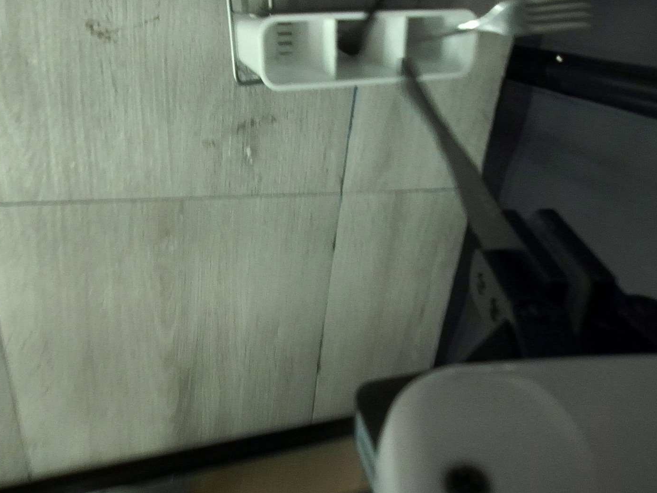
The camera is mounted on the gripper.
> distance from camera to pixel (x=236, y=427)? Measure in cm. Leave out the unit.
58.9
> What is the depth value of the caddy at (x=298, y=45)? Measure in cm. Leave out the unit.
33.8
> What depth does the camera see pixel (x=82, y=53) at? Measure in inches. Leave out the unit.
14.2
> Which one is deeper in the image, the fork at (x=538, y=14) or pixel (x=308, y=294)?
pixel (x=308, y=294)
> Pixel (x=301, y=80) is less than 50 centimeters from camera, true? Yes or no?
yes
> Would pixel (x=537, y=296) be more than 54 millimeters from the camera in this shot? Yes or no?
yes
